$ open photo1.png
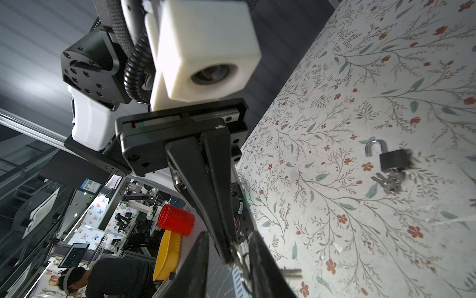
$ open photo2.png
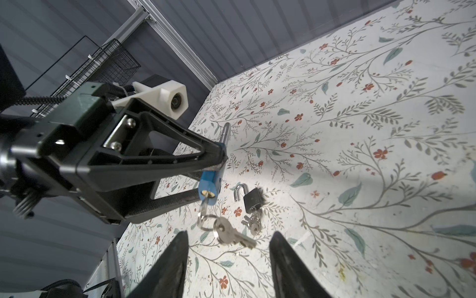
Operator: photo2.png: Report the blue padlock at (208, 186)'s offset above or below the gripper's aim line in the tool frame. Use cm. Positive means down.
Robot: -1.0
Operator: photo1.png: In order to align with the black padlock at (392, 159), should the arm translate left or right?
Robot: right
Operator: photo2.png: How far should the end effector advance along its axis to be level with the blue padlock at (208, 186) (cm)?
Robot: 3.1
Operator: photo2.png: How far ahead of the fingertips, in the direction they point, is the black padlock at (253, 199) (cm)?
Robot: 14.4
